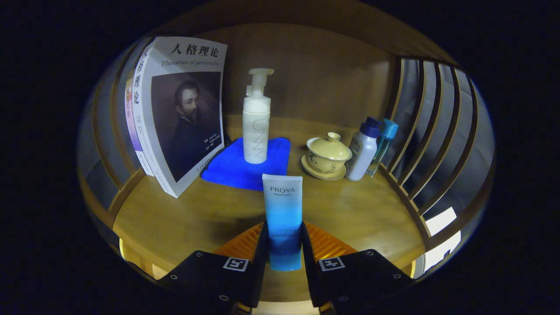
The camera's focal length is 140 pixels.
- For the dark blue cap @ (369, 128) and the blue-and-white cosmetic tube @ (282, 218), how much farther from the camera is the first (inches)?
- 3.0 inches.
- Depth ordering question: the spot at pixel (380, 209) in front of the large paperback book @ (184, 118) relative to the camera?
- No.
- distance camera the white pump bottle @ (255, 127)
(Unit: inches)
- 7.8 inches.
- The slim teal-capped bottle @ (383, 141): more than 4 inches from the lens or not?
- Yes.
